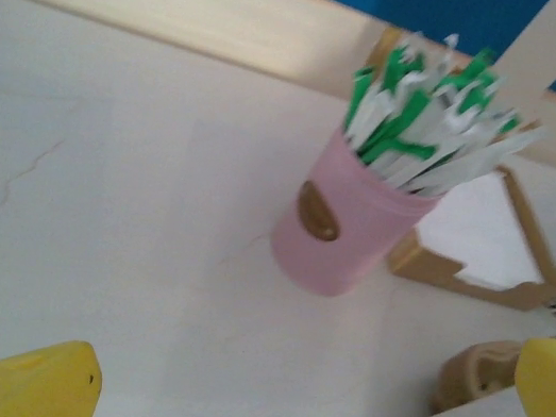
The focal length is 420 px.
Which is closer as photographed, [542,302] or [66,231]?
[66,231]

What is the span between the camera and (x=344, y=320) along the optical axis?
0.401m

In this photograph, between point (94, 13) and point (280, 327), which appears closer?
point (280, 327)

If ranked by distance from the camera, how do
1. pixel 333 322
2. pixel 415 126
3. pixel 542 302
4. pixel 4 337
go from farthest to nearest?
pixel 542 302 > pixel 333 322 > pixel 4 337 > pixel 415 126

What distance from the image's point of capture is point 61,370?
0.084 metres

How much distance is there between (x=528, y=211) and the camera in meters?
0.556

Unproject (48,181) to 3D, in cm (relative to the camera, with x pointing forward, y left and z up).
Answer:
(37.8, 20.3, 2.4)

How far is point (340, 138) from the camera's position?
31.7cm

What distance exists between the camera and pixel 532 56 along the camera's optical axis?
0.633 metres

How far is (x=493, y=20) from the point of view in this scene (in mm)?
584

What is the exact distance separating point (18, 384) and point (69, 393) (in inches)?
0.59

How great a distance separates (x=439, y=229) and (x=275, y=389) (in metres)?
0.255

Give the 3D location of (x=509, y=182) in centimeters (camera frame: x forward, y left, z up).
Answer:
(59.6, -34.2, 3.8)

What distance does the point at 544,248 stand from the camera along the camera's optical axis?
0.517m

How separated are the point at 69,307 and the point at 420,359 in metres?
0.317

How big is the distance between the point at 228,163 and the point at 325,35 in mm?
259

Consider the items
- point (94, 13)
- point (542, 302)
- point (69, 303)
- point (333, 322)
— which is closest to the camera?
point (69, 303)

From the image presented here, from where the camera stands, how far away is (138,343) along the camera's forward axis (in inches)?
12.65

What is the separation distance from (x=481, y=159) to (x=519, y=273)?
0.273 meters

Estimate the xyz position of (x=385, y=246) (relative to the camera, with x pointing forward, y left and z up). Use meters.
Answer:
(0.353, -0.092, -0.032)

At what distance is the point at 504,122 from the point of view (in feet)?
0.903

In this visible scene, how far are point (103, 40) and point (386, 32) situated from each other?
37.8cm

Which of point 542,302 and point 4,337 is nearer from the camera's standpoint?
point 4,337
